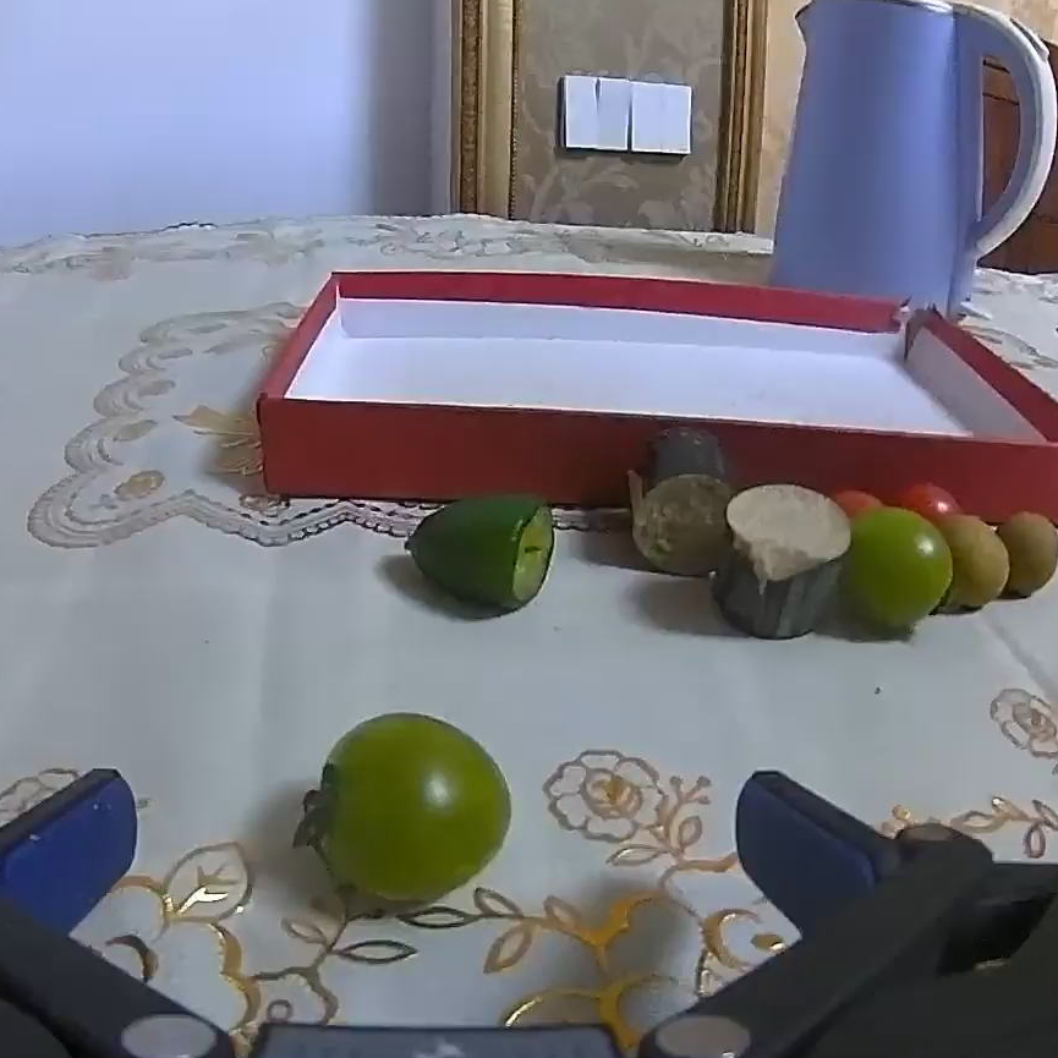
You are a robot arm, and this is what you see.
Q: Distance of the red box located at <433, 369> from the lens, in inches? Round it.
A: 16
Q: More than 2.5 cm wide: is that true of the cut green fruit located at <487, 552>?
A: yes
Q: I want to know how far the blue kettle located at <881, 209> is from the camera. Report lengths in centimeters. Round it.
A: 52
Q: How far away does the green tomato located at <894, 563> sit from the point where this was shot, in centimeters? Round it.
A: 22
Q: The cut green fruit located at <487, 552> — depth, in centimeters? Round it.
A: 23
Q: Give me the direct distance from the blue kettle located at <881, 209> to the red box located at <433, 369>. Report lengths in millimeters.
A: 342
